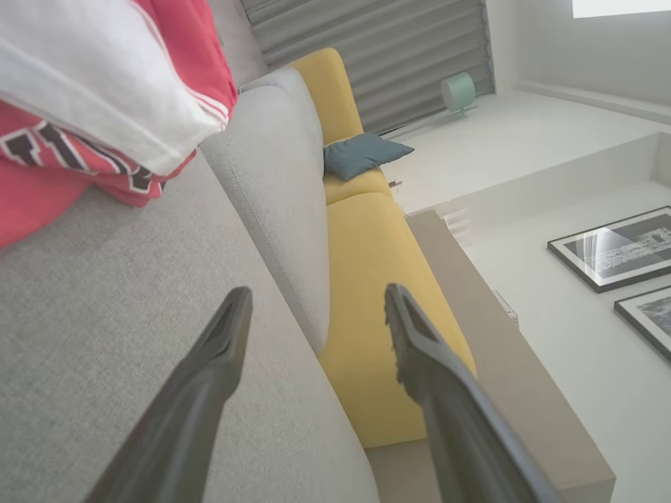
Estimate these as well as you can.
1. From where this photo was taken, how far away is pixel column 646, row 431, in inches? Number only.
39.5
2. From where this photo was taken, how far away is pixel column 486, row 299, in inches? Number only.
51.7
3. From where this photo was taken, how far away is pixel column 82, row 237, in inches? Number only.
7.4
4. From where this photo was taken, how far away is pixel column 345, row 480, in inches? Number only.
19.1
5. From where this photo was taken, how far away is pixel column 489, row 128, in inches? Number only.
111.0
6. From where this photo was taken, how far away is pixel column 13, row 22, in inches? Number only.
4.2
